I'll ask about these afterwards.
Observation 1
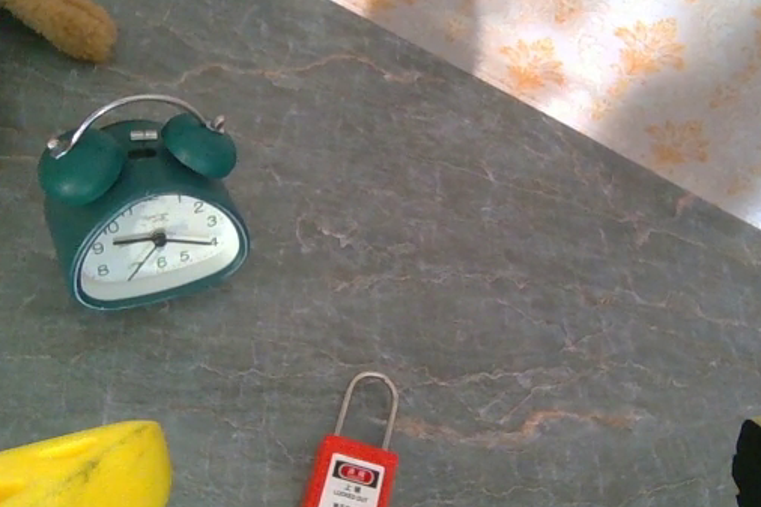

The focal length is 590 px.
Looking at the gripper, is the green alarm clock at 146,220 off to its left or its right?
left
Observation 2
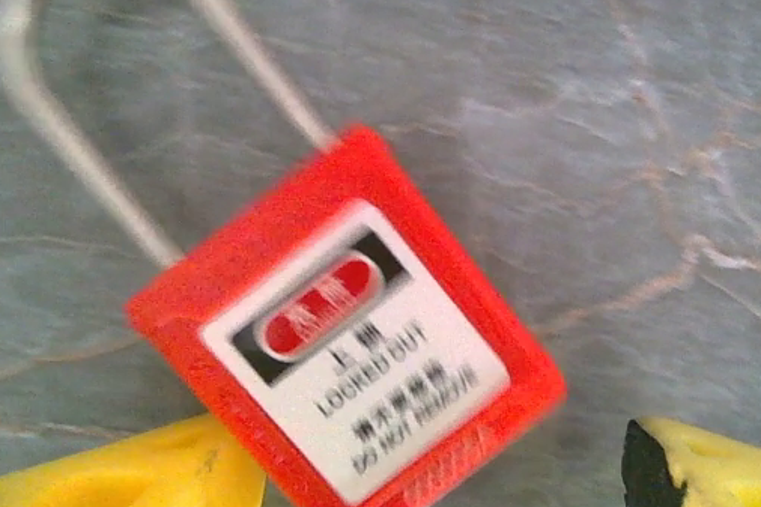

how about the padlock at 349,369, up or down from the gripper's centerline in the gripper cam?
up
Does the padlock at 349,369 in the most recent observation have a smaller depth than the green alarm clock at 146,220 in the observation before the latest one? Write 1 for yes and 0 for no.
1
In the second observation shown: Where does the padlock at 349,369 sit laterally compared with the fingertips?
left: 0.012 m
